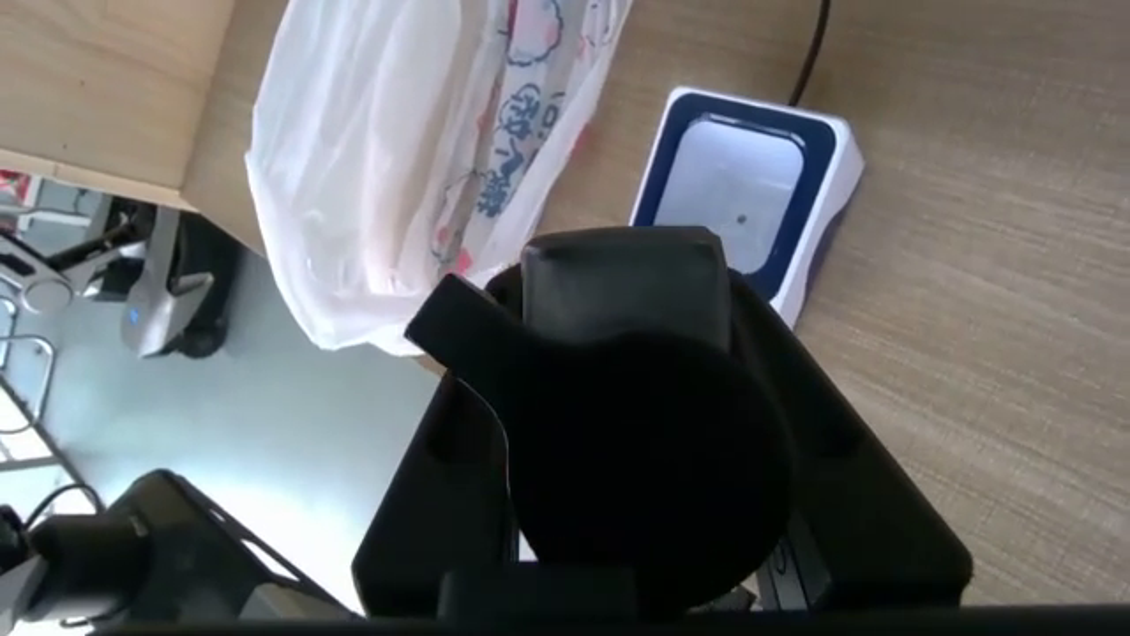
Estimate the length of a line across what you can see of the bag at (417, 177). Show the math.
Physical size ~ 18.7 cm
Opposite edges: (249, 177), (557, 177)
Apparent size = 557 - 249 = 308 px
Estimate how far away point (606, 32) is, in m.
0.373
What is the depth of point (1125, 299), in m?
0.257
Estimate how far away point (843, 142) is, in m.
0.258
